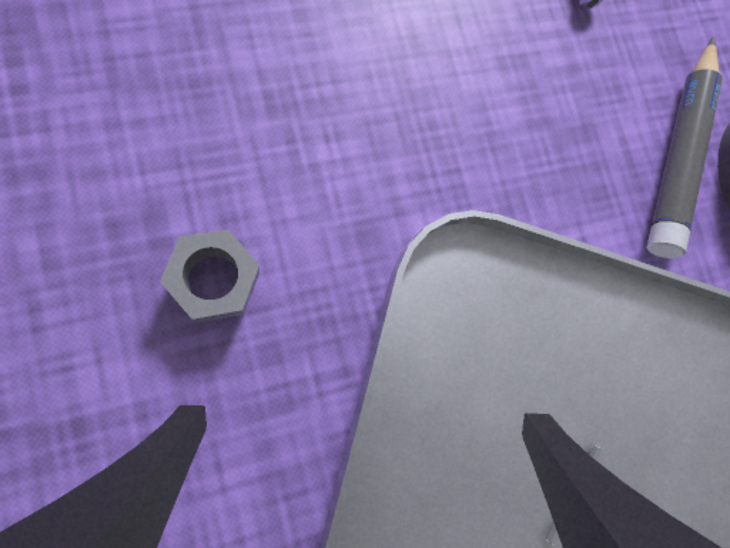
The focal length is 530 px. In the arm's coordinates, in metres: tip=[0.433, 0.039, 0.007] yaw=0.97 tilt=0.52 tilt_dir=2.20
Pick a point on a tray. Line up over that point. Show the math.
Tray: at (512, 354)
Going straight down, the gripper lands at: (329, 402)
Offset right in the picture ≈ 0.080 m
Offset up in the picture ≈ 0.022 m
Picture right, in the arm's axes = (cos(yaw), sin(yaw)) = (cos(0.97), sin(0.97)) = (0.565, 0.825)
Picture up, in the arm's axes = (-sin(yaw), cos(yaw)) = (-0.825, 0.565)
Move = offset right × picture right + offset up × picture up = 0.080 × (0.565, 0.825) + 0.022 × (-0.825, 0.565) = (0.027, 0.078) m
Target = tip + move = (0.433, 0.039) + (0.027, 0.078) = (0.460, 0.117) m
Length of the move = √(0.027² + 0.078²) = 0.083 m
Lined up before moving (within 0.02 m)? 0.083 ≥ 0.02, so no
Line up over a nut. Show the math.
Nut: at (200, 251)
Going straight down, the gripper lands at: (329, 402)
Offset right in the picture ≈ -0.054 m
Offset up in the picture ≈ 0.058 m
Picture right, in the arm's axes = (cos(yaw), sin(yaw)) = (cos(0.97), sin(0.97)) = (0.565, 0.825)
Picture up, in the arm's axes = (-sin(yaw), cos(yaw)) = (-0.825, 0.565)
Move = offset right × picture right + offset up × picture up = -0.054 × (0.565, 0.825) + 0.058 × (-0.825, 0.565) = (-0.078, -0.012) m
Target = tip + move = (0.433, 0.039) + (-0.078, -0.012) = (0.355, 0.027) m
Length of the move = √((-0.078)² + (-0.012)²) = 0.079 m
Lined up before moving (within 0.02 m)? 0.079 ≥ 0.02, so no
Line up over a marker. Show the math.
Marker: at (686, 157)
Going straight down, the gripper lands at: (329, 402)
Offset right in the picture ≈ 0.167 m
Offset up in the picture ≈ 0.118 m
Picture right, in the arm's axes = (cos(yaw), sin(yaw)) = (cos(0.97), sin(0.97)) = (0.565, 0.825)
Picture up, in the arm's axes = (-sin(yaw), cos(yaw)) = (-0.825, 0.565)
Move = offset right × picture right + offset up × picture up = 0.167 × (0.565, 0.825) + 0.118 × (-0.825, 0.565) = (-0.003, 0.204) m
Target = tip + move = (0.433, 0.039) + (-0.003, 0.204) = (0.430, 0.243) m
Length of the move = √((-0.003)² + 0.204²) = 0.204 m
Lined up before moving (within 0.02 m)? 0.204 ≥ 0.02, so no
